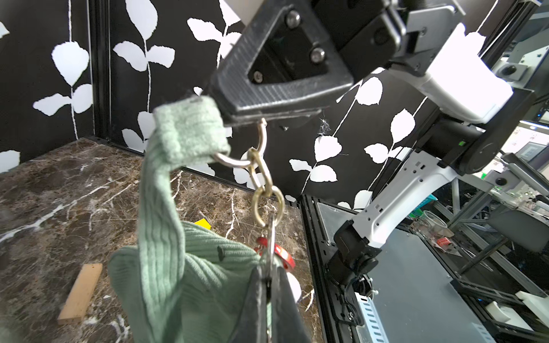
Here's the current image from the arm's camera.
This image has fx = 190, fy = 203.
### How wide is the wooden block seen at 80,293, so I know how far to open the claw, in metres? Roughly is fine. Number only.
0.03

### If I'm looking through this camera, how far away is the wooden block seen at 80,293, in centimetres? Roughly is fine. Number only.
28

